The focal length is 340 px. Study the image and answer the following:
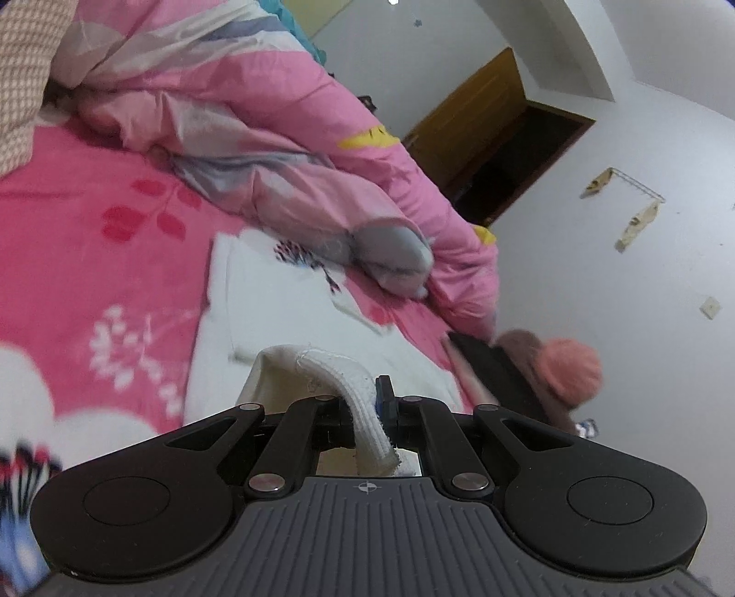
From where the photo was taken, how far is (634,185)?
144.4 cm

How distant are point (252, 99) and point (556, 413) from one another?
924mm

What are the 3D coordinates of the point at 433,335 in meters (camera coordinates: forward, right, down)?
(0.807, 0.155, 0.076)

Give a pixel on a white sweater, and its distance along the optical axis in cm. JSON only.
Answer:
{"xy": [285, 317], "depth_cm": 38.5}

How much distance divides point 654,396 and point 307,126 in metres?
1.563

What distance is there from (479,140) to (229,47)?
2.658 metres

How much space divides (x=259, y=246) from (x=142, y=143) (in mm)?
241

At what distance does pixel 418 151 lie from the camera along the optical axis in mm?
2294

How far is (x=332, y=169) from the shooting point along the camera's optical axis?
576mm

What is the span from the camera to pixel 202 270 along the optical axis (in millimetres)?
356

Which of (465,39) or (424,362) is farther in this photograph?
(465,39)

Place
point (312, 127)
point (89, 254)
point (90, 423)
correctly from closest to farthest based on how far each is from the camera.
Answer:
point (90, 423), point (89, 254), point (312, 127)

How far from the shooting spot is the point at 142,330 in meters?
0.233

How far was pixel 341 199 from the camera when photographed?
1.812 ft

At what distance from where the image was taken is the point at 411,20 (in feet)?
6.262

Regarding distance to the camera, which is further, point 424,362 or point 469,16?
point 469,16

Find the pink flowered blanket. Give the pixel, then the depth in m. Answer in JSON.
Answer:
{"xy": [92, 257], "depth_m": 0.232}

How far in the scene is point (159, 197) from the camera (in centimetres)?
37.6

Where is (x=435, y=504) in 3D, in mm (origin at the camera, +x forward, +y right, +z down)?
(54, 12, 37)
